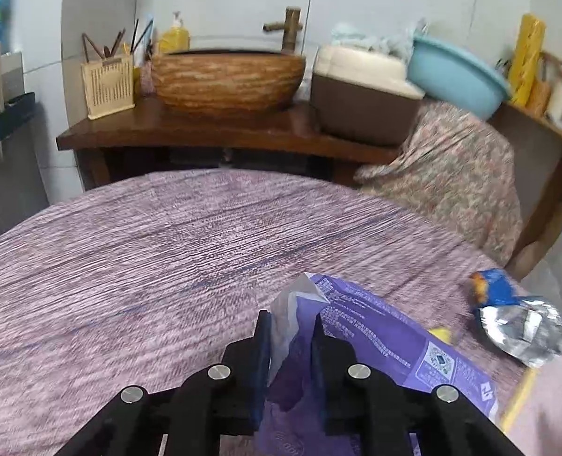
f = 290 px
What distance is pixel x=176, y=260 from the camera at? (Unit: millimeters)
247mm from the camera.
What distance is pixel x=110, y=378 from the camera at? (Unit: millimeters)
153mm from the camera.
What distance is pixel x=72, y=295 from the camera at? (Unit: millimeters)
198mm from the camera.
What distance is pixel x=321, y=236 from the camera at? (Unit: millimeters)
295mm from the camera.
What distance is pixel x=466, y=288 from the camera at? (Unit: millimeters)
257mm from the camera.
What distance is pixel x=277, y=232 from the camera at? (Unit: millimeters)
291mm from the camera.
